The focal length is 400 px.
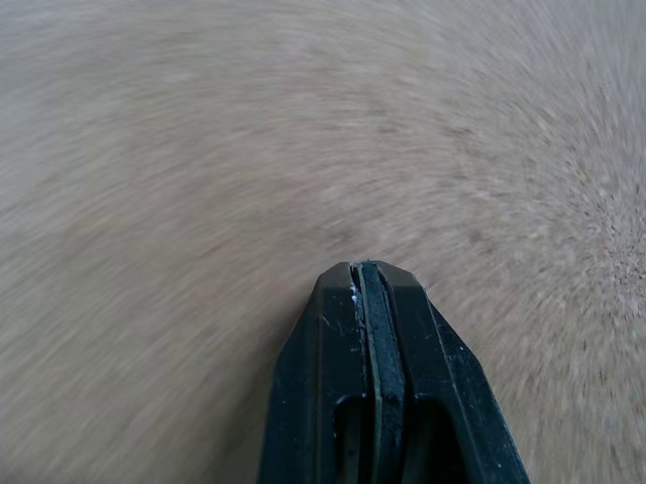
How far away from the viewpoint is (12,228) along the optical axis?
3.79 inches

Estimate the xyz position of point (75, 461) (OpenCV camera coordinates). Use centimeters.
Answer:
(-4.8, 4.2, 7.6)

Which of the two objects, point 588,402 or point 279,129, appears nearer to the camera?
point 588,402

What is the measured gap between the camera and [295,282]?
97mm

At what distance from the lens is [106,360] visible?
85 mm

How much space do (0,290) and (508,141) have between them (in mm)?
141

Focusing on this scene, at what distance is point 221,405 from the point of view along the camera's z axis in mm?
82

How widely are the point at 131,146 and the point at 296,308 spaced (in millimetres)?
64

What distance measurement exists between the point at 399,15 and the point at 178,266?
0.116 metres

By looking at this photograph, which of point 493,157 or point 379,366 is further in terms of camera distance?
point 493,157

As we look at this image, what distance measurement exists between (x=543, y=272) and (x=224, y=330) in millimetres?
82

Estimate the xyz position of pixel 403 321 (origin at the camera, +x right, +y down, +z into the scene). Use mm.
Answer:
(14, 13, 68)

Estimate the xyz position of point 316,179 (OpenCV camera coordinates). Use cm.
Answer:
(-0.2, -1.7, 10.9)

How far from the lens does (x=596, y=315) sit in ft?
0.329

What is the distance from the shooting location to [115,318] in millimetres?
89

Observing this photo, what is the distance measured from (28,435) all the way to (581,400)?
119 millimetres

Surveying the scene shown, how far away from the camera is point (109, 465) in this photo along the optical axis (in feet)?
0.250

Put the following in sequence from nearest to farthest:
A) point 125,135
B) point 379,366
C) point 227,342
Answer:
point 379,366, point 227,342, point 125,135

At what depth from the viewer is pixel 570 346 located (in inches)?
3.79

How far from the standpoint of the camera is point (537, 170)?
0.118 m

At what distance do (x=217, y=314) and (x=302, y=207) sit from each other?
3.5cm

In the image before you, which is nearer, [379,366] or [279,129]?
[379,366]

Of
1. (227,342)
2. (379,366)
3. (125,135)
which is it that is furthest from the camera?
(125,135)
